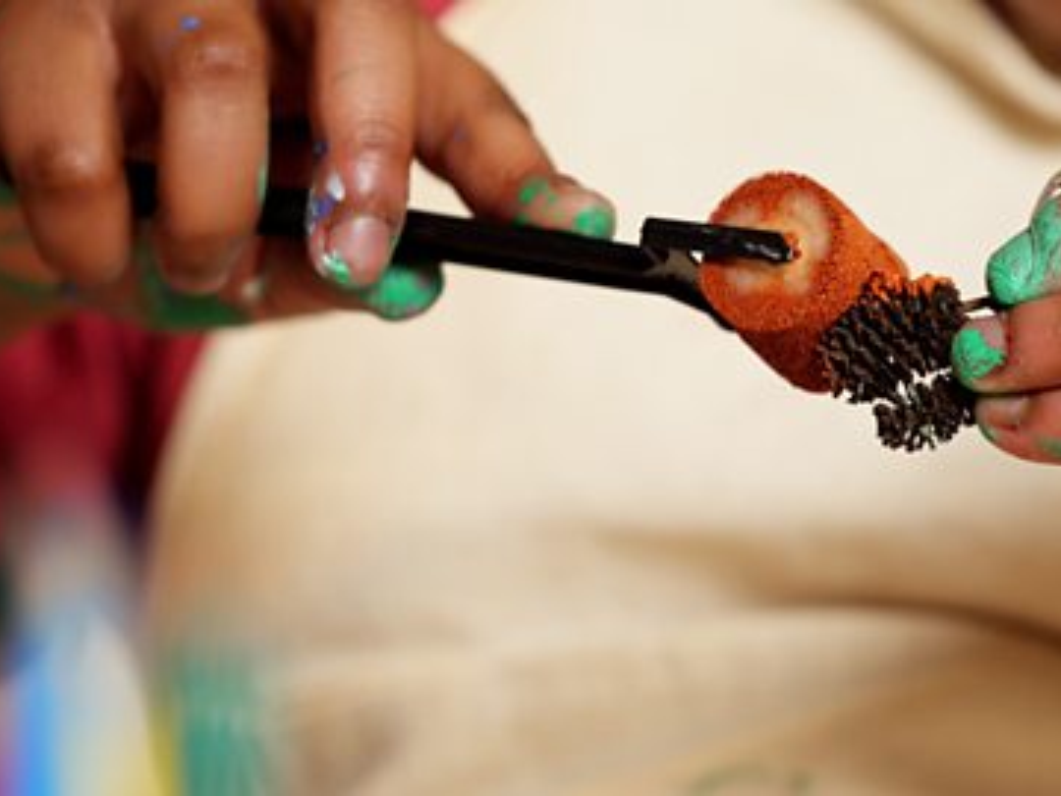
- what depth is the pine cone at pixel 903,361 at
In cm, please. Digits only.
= 43.5
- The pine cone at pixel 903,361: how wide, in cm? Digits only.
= 2.2
